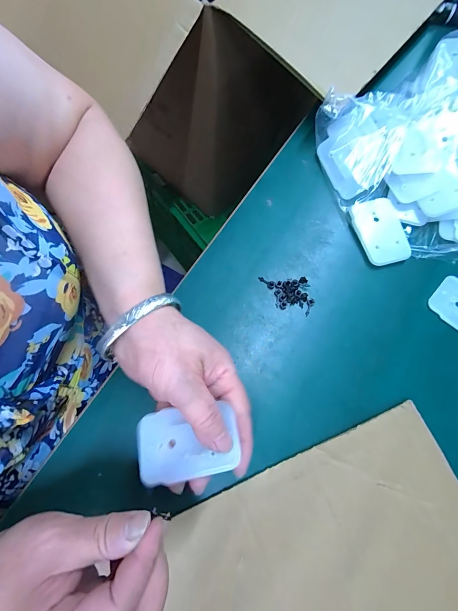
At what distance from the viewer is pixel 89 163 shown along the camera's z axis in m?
0.23

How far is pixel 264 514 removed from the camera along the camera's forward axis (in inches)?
8.88

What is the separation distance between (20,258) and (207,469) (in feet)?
0.59

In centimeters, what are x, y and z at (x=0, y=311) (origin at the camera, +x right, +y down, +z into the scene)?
(-13.2, 0.4, 17.0)

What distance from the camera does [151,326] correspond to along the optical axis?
18.5 cm

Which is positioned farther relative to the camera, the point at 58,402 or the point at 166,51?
the point at 166,51

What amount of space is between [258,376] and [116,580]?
161 millimetres

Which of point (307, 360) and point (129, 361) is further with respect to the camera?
point (307, 360)

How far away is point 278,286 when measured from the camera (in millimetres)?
281

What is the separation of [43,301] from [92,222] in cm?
6.5

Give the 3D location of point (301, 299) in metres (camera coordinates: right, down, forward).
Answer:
(0.069, -0.006, 0.279)

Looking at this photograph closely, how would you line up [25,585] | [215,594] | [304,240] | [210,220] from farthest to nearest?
[210,220] → [304,240] → [215,594] → [25,585]

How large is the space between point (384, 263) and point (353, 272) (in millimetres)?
29

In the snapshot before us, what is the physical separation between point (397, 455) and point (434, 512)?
0.145 feet

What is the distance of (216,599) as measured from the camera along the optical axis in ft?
0.70

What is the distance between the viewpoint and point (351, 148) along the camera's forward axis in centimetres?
29.9

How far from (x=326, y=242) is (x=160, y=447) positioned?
23.8 centimetres

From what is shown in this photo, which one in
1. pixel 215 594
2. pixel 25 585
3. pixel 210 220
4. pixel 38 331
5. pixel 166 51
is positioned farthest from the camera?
pixel 210 220

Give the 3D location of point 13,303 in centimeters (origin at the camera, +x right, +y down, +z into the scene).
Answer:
(-13.1, -0.1, 17.7)

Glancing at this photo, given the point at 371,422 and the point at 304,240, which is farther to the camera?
the point at 304,240

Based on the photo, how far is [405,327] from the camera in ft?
0.90

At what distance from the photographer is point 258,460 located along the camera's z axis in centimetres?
24.0

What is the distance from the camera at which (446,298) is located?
27.7 centimetres
